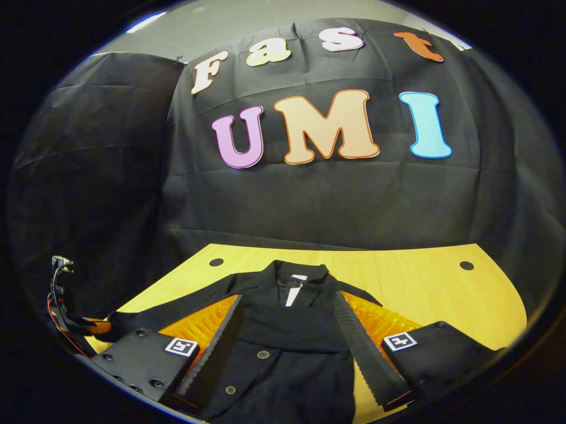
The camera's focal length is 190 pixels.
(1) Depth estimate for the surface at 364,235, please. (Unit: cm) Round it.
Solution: Approximately 71 cm.
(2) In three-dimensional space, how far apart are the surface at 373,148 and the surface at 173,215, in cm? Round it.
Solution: That's roughly 116 cm.
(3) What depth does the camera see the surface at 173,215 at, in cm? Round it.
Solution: It's roughly 110 cm from the lens.
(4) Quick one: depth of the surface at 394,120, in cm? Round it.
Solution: That's 53 cm.
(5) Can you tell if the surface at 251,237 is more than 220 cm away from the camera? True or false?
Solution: False.
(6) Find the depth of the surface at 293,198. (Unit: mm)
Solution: Approximately 789 mm.
